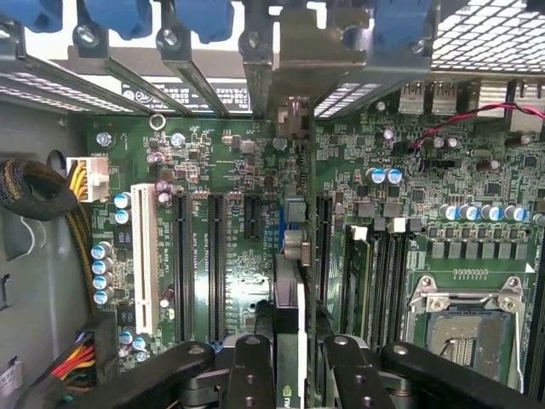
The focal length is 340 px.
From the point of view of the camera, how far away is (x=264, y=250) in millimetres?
201

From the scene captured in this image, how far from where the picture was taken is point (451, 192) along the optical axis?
19.9 centimetres

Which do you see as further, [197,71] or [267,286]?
[267,286]

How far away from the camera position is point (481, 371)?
21.4 centimetres

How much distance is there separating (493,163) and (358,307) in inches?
4.47

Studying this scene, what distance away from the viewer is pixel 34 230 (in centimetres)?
15.1

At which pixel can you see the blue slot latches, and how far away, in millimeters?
[203,18], 71 millimeters

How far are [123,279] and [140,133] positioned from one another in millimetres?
87

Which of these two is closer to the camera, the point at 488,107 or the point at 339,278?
the point at 488,107

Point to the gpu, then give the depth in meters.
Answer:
[288,315], 0.129 meters

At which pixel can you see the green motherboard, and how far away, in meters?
(229,152), 0.192 meters

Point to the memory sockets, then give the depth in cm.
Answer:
(380, 264), 20.3 cm

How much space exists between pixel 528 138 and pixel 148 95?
19.9 cm

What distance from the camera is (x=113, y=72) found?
0.316 feet

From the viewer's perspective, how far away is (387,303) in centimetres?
20.7

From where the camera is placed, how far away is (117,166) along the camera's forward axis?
0.191m

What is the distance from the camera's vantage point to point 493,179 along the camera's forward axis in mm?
199

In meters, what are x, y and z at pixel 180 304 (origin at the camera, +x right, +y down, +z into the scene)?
(-0.055, 0.058, 0.201)

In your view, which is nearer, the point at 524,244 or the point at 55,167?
the point at 55,167

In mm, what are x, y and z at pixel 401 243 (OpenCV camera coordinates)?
(77, 21, 199)
